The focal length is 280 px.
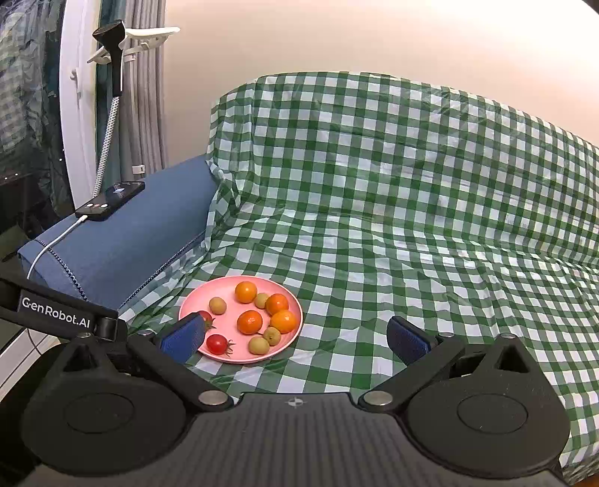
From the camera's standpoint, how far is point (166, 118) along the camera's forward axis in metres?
1.02

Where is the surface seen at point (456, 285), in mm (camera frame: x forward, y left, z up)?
(543, -353, -77)

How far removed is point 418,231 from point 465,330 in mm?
368

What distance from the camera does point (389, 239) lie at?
2.300ft

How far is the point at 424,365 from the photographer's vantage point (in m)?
0.07

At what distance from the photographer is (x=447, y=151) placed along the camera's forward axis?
0.66 m

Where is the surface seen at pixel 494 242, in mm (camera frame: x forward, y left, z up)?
(695, -600, 25)

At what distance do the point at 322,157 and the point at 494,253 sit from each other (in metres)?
0.57

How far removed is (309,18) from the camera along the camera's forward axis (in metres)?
0.72

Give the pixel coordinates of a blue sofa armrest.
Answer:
[124,244]

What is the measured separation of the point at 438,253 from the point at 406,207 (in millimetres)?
161

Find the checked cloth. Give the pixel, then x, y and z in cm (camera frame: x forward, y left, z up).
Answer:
(412, 225), at (74.2, -32.7, 7.2)

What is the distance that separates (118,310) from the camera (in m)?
0.37

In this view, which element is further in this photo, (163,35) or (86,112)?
(86,112)

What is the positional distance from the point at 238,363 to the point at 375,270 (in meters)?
0.36

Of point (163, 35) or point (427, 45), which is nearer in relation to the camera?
point (163, 35)

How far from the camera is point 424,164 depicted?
2.259ft

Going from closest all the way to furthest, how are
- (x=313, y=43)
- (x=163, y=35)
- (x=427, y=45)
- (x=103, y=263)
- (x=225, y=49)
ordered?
(x=103, y=263), (x=163, y=35), (x=427, y=45), (x=313, y=43), (x=225, y=49)

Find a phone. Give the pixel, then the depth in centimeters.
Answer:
[111,199], 42.8 centimeters

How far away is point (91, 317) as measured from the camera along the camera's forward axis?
0.10 meters

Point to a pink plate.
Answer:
(195, 305)
